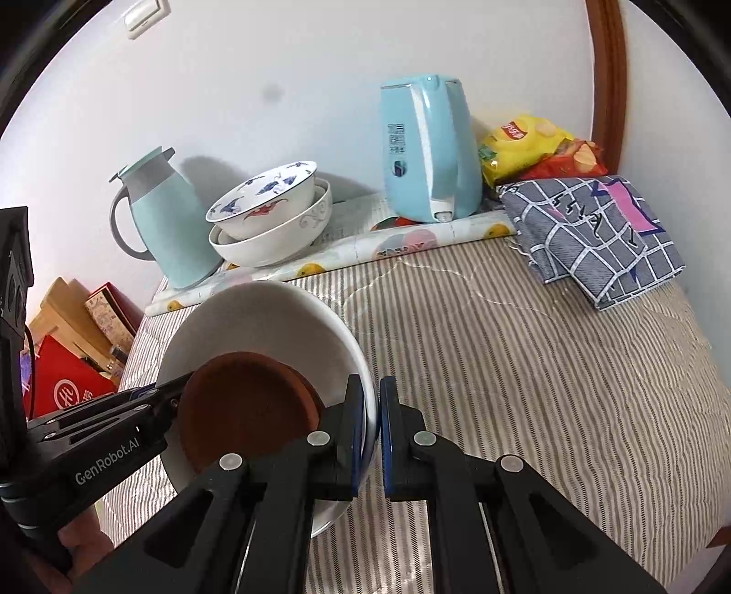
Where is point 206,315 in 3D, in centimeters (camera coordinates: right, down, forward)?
(-8.8, 0.2, 13.2)

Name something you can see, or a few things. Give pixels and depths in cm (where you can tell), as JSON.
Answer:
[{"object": "checked cloth", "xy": [595, 233], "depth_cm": 26.2}, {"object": "blue kettle", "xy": [430, 150]}, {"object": "small brown dish", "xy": [246, 402], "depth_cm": 11.8}, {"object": "white bowl", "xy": [265, 320], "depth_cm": 13.7}, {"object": "teal jug", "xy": [169, 219], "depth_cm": 33.4}]

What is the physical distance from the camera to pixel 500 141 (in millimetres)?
358

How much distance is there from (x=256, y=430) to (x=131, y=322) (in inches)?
32.26

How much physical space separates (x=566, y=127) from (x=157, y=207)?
2.493ft

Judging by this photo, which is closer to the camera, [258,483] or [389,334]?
[258,483]

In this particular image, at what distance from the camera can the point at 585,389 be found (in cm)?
20.0

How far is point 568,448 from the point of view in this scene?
173 mm

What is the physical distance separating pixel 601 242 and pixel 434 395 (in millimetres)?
280

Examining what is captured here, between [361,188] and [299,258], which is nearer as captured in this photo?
[299,258]

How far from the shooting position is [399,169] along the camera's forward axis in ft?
1.088

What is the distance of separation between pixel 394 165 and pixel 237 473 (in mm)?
368

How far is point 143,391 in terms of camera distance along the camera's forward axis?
0.109 m

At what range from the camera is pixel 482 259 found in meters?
0.324

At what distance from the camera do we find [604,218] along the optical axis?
0.265 metres

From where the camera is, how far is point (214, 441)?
4.20 inches

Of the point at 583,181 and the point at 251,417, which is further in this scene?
the point at 583,181

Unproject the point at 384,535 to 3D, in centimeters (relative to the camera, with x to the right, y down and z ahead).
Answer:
(1.1, 17.3, 16.6)
